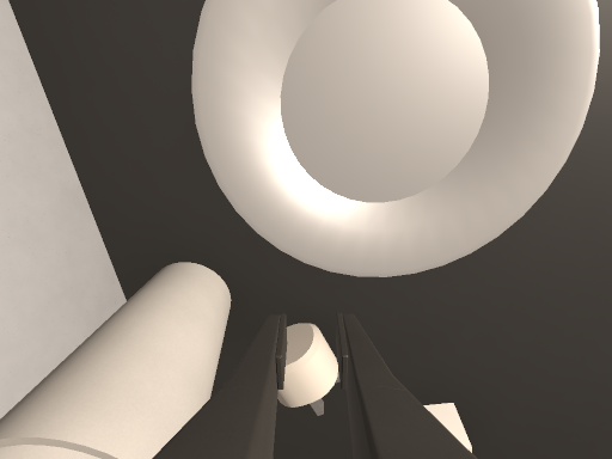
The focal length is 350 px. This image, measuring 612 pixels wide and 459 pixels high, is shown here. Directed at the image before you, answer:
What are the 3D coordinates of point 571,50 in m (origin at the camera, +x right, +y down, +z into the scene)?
(0.104, -0.070, 0.137)

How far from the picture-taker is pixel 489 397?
0.233 meters

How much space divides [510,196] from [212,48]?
0.146 metres

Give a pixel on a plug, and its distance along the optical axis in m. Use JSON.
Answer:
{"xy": [307, 368], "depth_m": 0.181}

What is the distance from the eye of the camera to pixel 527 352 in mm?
217

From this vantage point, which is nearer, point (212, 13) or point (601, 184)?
point (212, 13)

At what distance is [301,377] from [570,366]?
0.568 feet

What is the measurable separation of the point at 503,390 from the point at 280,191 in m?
0.198

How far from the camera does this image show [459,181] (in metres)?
0.168

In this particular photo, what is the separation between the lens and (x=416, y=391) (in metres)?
0.233

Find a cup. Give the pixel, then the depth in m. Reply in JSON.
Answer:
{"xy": [128, 375], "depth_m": 0.116}

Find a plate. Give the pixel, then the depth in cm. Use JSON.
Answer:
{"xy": [390, 120], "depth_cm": 16.0}

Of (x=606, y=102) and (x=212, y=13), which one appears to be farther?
(x=606, y=102)

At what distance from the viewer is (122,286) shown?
20.6 centimetres

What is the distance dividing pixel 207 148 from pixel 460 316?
6.66 inches

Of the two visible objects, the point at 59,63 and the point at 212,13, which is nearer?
the point at 212,13

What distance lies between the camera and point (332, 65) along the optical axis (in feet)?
0.497

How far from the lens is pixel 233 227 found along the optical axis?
0.619 ft

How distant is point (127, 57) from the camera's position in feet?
0.514

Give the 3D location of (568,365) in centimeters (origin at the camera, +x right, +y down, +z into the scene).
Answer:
(16.5, 8.5, 22.0)
